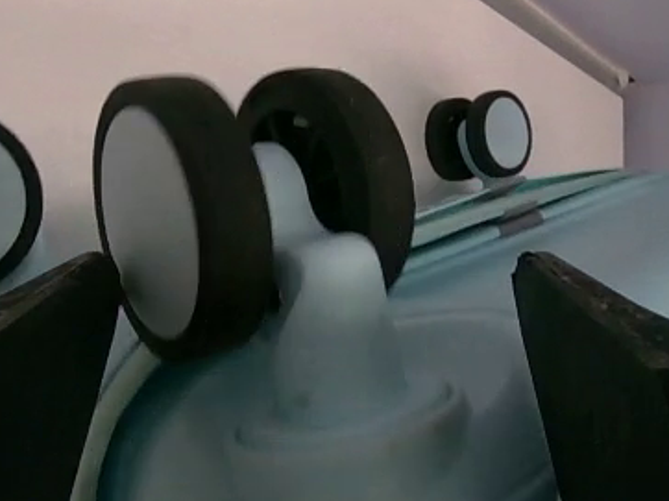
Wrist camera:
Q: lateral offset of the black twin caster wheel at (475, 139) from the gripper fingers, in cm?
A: right: 9 centimeters
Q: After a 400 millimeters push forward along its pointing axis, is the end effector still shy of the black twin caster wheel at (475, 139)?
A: no
